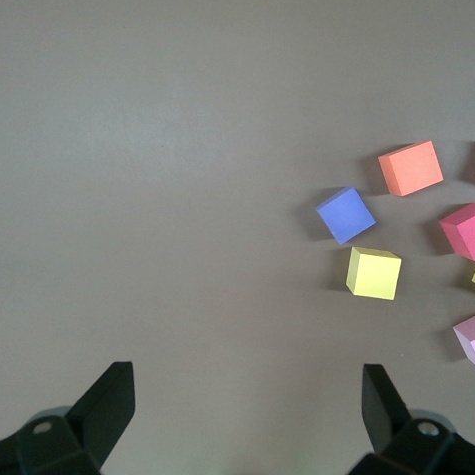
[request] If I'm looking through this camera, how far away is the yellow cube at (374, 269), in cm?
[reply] about 56.1 centimetres
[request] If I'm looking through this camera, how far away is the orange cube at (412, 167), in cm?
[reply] about 54.0 centimetres
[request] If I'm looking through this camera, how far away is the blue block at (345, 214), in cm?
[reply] about 55.0 centimetres
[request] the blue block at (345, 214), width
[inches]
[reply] about 2.4 inches
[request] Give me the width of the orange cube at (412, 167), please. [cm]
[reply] about 7.4 centimetres
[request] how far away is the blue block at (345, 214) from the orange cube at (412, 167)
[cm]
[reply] about 11.3 centimetres
